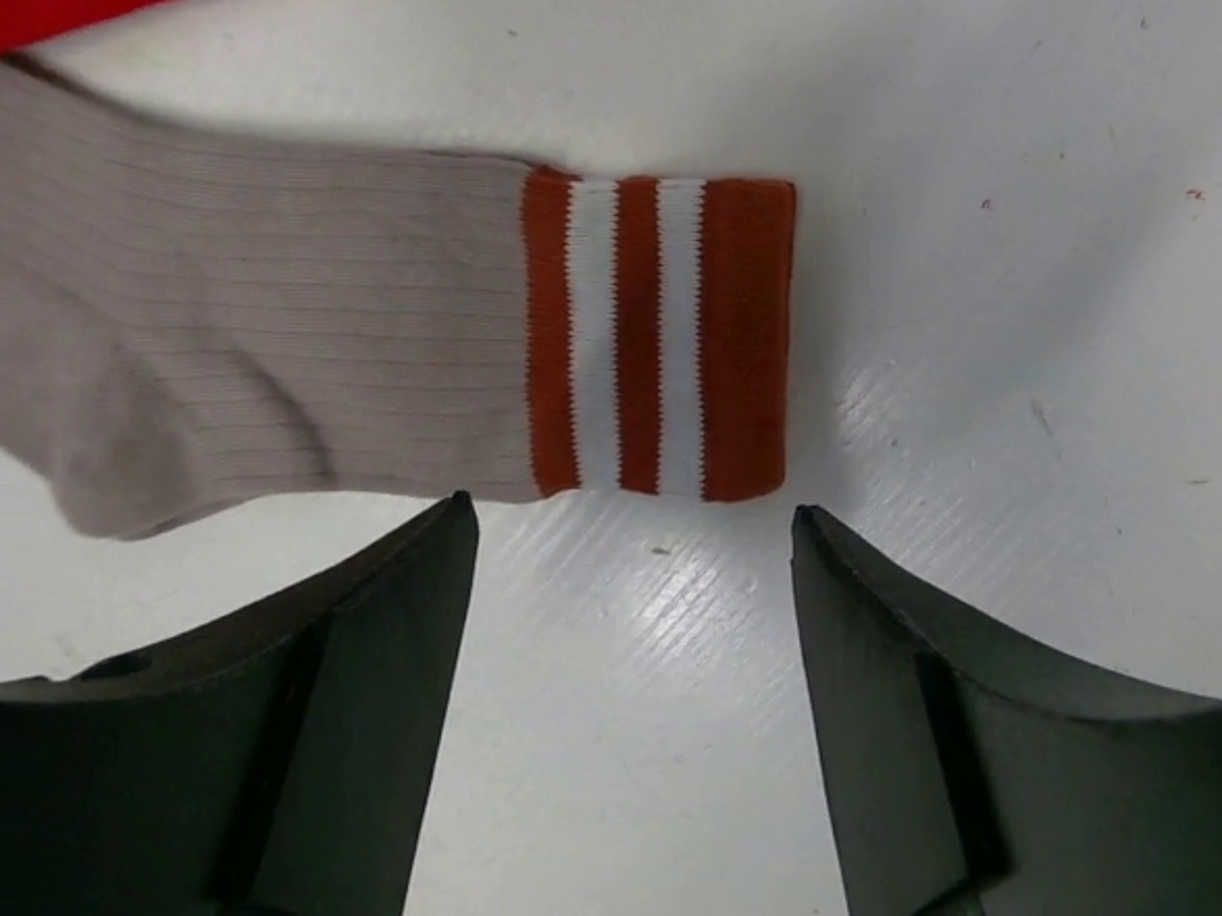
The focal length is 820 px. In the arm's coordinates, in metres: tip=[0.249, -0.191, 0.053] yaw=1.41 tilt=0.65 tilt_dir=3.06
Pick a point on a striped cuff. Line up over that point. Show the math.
Striped cuff: at (658, 280)
Going straight down, the gripper lands at: (647, 466)
Gap right in the picture: about 0.002 m
Gap up in the picture: about 0.041 m
Picture right, in the arm's axes = (cos(yaw), sin(yaw)) = (cos(1.41), sin(1.41)) = (0.160, 0.987)
Picture up, in the arm's axes = (-sin(yaw), cos(yaw)) = (-0.987, 0.160)
Move = gap right * picture right + gap up * picture up = 0.002 * (0.160, 0.987) + 0.041 * (-0.987, 0.160) = (-0.040, 0.009) m
Goal = tip + move = (0.249, -0.191) + (-0.040, 0.009) = (0.209, -0.182) m
Length of the move = sqrt((-0.040)^2 + 0.009^2) = 0.041 m
Already lined up (within 0.02 m)? 0.041 >= 0.02, so no
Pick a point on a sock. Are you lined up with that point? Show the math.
Sock: at (242, 317)
Going straight down, the gripper lands at: (647, 466)
Gap right in the picture: about -0.095 m
Gap up in the picture: about 0.031 m
Picture right, in the arm's axes = (cos(yaw), sin(yaw)) = (cos(1.41), sin(1.41)) = (0.160, 0.987)
Picture up, in the arm's axes = (-sin(yaw), cos(yaw)) = (-0.987, 0.160)
Move = gap right * picture right + gap up * picture up = -0.095 * (0.160, 0.987) + 0.031 * (-0.987, 0.160) = (-0.046, -0.089) m
Goal = tip + move = (0.249, -0.191) + (-0.046, -0.089) = (0.203, -0.280) m
Length of the move = sqrt((-0.046)^2 + (-0.089)^2) = 0.100 m
Lined up (within 0.02 m)? 0.100 >= 0.02, so no
